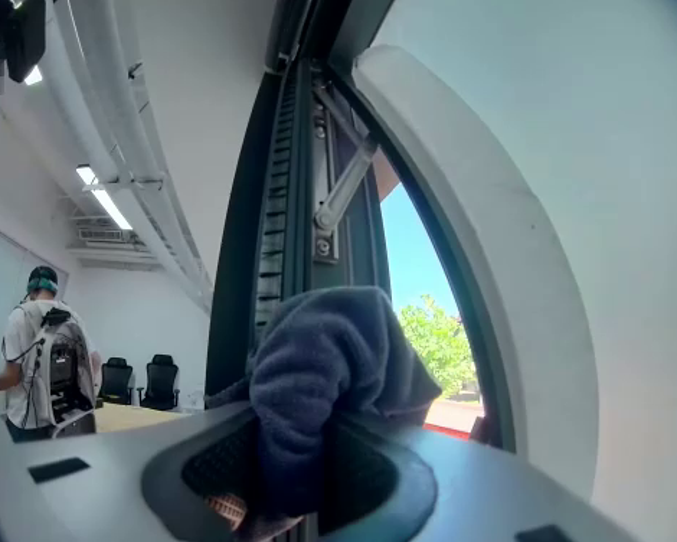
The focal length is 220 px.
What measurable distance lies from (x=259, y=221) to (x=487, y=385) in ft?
0.81

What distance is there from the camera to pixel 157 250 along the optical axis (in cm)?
130.3

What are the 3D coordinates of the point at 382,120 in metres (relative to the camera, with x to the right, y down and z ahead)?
(0.053, -0.166, 0.222)

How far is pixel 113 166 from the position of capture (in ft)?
1.99

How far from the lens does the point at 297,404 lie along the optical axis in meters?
0.08

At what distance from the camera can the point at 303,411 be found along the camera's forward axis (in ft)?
0.26

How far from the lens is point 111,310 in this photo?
2.43 metres

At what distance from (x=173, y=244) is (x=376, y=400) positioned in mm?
1623

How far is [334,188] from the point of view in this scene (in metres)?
0.18

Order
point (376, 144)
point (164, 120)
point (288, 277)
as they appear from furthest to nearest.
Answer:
point (164, 120)
point (376, 144)
point (288, 277)

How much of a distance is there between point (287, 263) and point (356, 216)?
9.2 cm

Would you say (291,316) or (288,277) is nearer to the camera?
(291,316)

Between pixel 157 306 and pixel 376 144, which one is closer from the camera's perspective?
pixel 376 144

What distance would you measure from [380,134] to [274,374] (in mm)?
247

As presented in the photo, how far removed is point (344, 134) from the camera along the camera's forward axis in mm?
230

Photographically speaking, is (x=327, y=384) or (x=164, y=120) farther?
(x=164, y=120)

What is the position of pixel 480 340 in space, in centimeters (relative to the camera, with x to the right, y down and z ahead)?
(13.4, 6.1, 18.5)

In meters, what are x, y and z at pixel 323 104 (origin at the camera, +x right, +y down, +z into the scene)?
(-0.011, -0.206, 0.238)

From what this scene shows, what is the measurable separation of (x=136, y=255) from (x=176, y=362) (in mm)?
1906

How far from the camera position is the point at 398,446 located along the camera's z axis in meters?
0.06

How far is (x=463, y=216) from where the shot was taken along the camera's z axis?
20.1 centimetres

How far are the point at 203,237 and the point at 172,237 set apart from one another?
58.0 centimetres

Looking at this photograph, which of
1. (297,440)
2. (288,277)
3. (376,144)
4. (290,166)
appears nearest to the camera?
(297,440)
